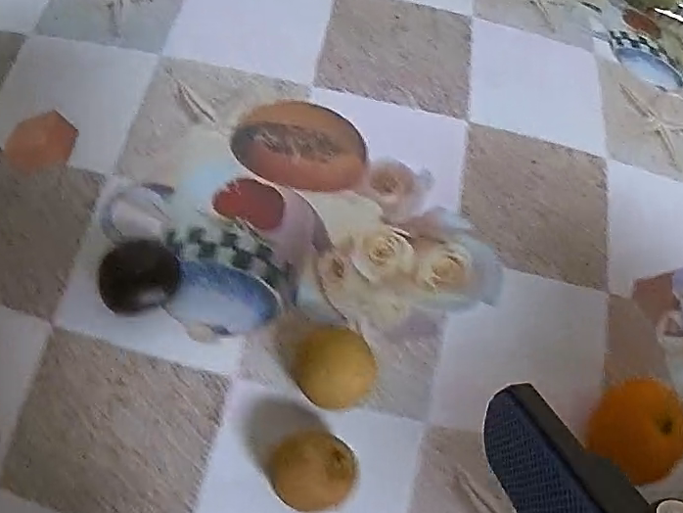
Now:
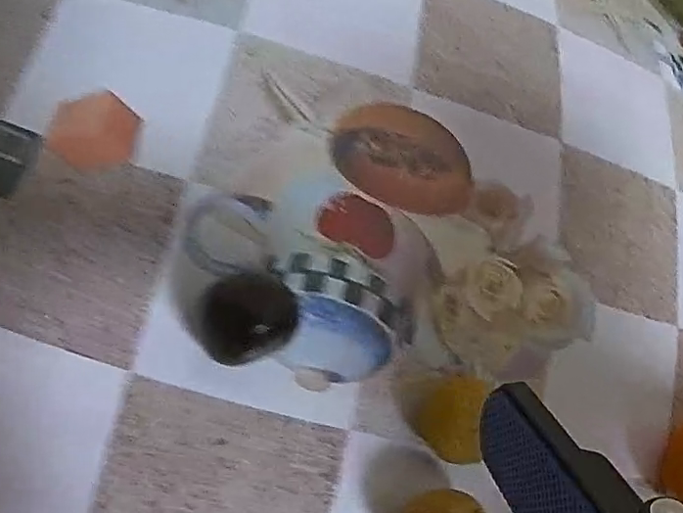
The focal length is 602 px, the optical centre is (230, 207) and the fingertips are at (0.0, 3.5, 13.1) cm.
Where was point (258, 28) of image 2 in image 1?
[177, 50]
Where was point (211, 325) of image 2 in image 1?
[101, 278]
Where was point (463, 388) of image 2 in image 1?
[346, 343]
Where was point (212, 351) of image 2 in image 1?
[112, 306]
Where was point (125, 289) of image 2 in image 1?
[53, 260]
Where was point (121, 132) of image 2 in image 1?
[61, 141]
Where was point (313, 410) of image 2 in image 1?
[201, 359]
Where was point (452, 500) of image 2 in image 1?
[314, 438]
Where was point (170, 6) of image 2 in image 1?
[107, 40]
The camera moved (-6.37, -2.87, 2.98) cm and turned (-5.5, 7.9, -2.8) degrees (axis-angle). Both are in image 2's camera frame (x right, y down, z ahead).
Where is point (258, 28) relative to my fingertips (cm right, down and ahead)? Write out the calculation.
In image 1: (177, 50)
Lens distortion: small
Corrected for the turn = (177, 50) rotated by (5.5, -7.9, 2.8) degrees = (98, -22)
Shift in x = 98 - 258 = -160 px
Pixels from centre = 98 - 230 = -132 px
Depth = (focal length × move right - pixels from centre × move ahead) / shift = (602 × (-6.37) - (-132) × 2.98) / (-160) = (-3834.74 - (-393.36)) / (-160) = -3441.38 / (-160) = 21.5 cm
Right of the camera ≈ 1.0 cm
Down from the camera ≈ -6.6 cm
From the fingertips = (right, down, depth) - fingertips = (1.0, -6.6, 21.5) - (0.0, 3.5, 13.1) = (1.0, -10.1, 8.4) cm
Between the fingers? no
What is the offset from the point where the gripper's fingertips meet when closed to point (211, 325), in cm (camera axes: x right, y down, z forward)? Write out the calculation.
In image 1: (101, 278)
Lens distortion: small
Corrected for the turn = (101, 278) rotated by (5.5, -7.9, 2.8) degrees = (10, 213)
Shift in x = 10 - 211 = -201 px
Pixels from centre = 10 - 230 = -220 px
Depth = (focal length × move right - pixels from centre × move ahead) / shift = (602 × (-6.37) - (-220) × 2.98) / (-201) = (-3834.74 - (-655.6)) / (-201) = -3179.14 / (-201) = 15.8 cm
Right of the camera = (x - centre x) × depth / focal length = (211 - 230) × 15.8 / 602 = -0.5 cm
Down from the camera = (y - centre y) × depth / focal length = (325 - 207) × 15.8 / 602 = 3.1 cm
From the fingertips = (right, down, depth) - fingertips = (-0.5, 3.1, 15.8) - (0.0, 3.5, 13.1) = (-0.5, -0.4, 2.7) cm
Between the fingers? no
